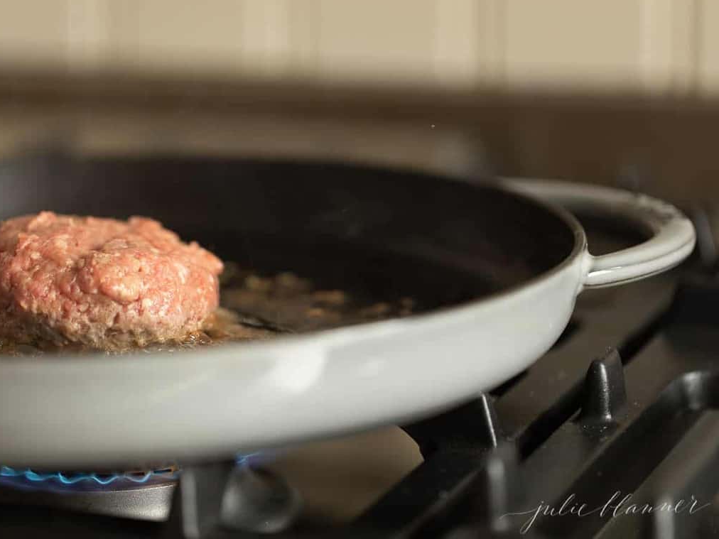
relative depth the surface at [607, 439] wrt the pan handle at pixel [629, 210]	-4.0in
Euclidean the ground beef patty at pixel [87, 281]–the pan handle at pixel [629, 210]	8.9in
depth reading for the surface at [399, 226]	31.6in
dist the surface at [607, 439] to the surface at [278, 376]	5.8in
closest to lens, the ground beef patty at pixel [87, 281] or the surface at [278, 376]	the surface at [278, 376]
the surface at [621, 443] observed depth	24.0in
